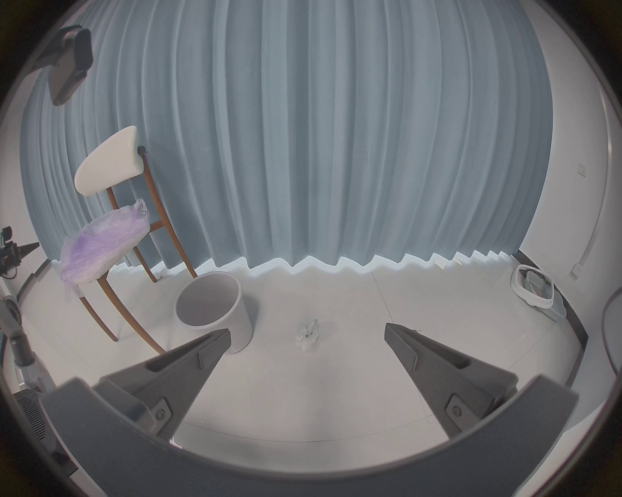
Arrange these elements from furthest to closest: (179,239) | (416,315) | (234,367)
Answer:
(179,239) > (416,315) > (234,367)

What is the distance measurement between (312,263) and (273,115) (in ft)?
2.45

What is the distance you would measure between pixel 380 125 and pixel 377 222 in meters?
0.43

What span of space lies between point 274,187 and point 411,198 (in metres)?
0.64

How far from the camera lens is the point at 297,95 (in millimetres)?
479

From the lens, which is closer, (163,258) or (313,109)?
(313,109)

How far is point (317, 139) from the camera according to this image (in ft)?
1.99

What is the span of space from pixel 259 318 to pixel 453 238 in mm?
1131

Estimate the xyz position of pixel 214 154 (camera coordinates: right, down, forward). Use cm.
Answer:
(-42.1, -42.0, 61.6)

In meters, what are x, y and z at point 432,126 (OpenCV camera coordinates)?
(0.515, -0.519, 0.510)

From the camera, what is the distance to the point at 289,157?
22.88 inches

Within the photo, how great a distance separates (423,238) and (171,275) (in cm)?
151.3

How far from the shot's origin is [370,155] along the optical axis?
0.62 m

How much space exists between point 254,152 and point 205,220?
1.275ft

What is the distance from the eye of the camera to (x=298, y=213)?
756 millimetres

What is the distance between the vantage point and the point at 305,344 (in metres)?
0.53

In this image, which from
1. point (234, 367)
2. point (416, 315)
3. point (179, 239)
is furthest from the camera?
point (179, 239)

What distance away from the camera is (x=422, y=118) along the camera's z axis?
1.639 feet

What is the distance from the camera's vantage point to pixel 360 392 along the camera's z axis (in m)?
0.42

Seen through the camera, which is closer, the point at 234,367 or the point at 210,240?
the point at 234,367

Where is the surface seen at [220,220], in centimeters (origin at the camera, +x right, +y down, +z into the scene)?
(-45.1, -14.6, 77.3)

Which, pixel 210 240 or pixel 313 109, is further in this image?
pixel 210 240

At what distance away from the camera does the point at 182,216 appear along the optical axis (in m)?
0.73
